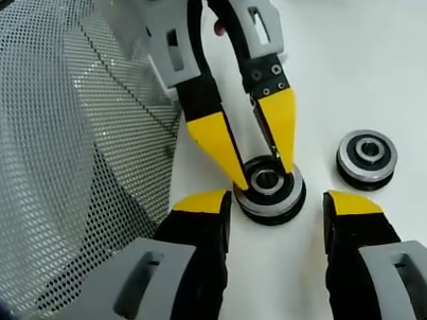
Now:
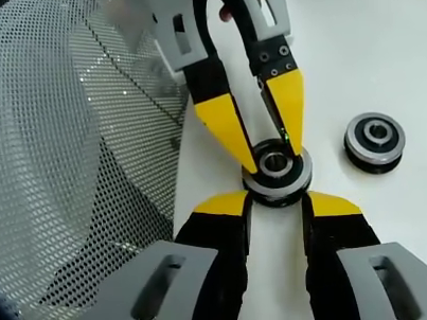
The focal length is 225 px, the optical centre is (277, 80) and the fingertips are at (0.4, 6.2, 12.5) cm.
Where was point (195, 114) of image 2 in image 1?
[187, 132]
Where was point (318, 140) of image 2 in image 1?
[310, 157]
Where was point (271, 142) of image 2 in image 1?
[263, 159]
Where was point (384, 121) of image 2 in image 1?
[376, 138]
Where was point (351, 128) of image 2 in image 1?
[343, 145]
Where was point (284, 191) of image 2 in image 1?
[275, 208]
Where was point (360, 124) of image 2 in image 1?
[352, 141]
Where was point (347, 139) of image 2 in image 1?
[338, 156]
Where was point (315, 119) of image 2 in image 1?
[307, 135]
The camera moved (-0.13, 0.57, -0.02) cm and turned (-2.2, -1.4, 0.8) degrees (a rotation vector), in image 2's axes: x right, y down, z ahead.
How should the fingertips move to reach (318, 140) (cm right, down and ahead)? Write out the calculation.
Same point in image 1: (310, 157)
Lens distortion: small
Corrected for the turn = (310, 157) rotated by (2.2, 1.4, -0.8) degrees = (316, 147)
Parallax in y = 147 - 140 = 7 px, too small to triangulate
Depth by eye ≈ 16.0 cm
Right of the camera ≈ 3.0 cm
Down from the camera ≈ 4.4 cm
Offset = (right, down, depth) - fingertips = (3.0, 4.4, 16.0) - (0.4, 6.2, 12.5) = (2.6, -1.8, 3.5) cm
Between the fingers? no
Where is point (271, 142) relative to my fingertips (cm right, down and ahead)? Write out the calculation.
Same point in image 1: (263, 159)
Lens distortion: small
Corrected for the turn = (263, 159) rotated by (2.2, 1.4, -0.8) degrees = (270, 149)
Parallax in y = 149 - 142 = 7 px, too small to triangulate
Depth by eye ≈ 14.1 cm
Right of the camera = (x - centre x) * depth / focal length = (271 - 277) * 14.1 / 225 = -0.4 cm
Down from the camera = (y - centre y) * depth / focal length = (142 - 80) * 14.1 / 225 = 3.9 cm
Offset = (right, down, depth) - fingertips = (-0.4, 3.9, 14.1) - (0.4, 6.2, 12.5) = (-0.8, -2.3, 1.6) cm
Between the fingers? no
